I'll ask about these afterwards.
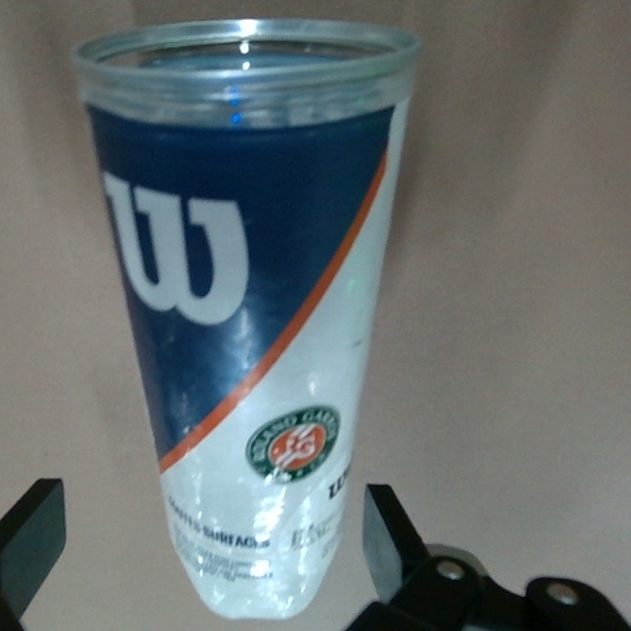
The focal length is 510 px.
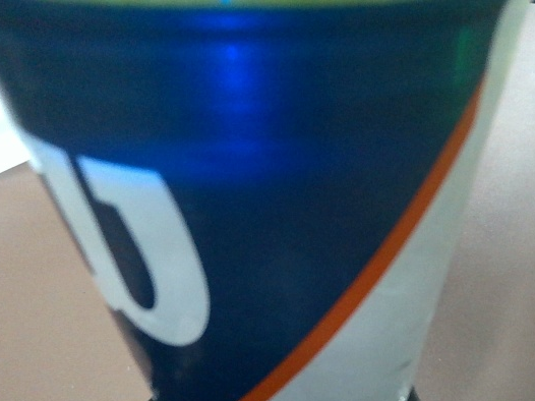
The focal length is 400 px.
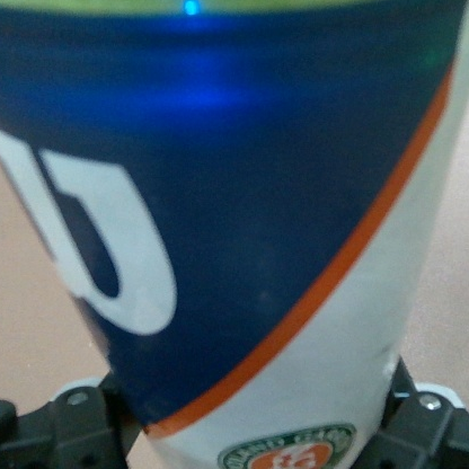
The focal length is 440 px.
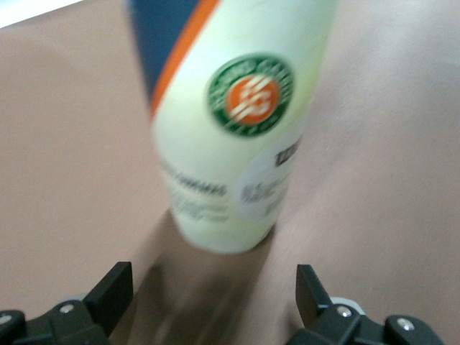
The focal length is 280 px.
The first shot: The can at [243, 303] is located nine centimetres from the end effector's fingertips.
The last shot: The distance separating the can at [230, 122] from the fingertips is eleven centimetres.
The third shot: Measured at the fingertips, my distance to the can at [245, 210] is twelve centimetres.
